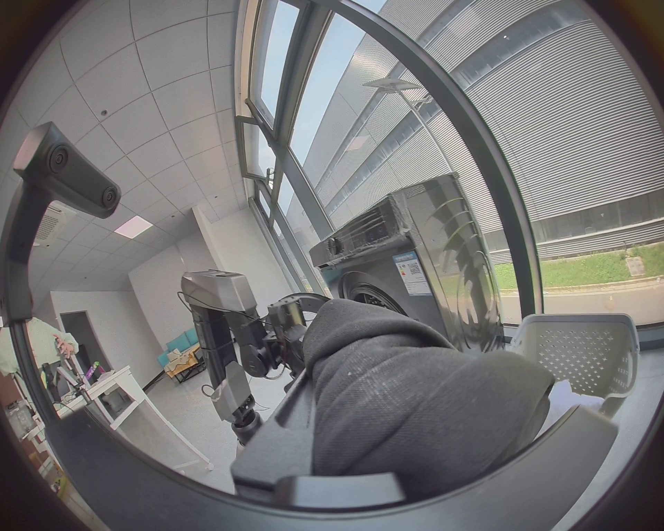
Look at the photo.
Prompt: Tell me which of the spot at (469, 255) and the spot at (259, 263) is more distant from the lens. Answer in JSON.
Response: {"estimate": "spot at (259, 263)"}

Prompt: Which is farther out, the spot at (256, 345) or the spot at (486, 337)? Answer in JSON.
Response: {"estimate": "spot at (486, 337)"}

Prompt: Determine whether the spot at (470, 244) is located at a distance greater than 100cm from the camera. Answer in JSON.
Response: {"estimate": false}

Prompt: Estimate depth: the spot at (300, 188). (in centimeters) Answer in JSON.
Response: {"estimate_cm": 179.3}

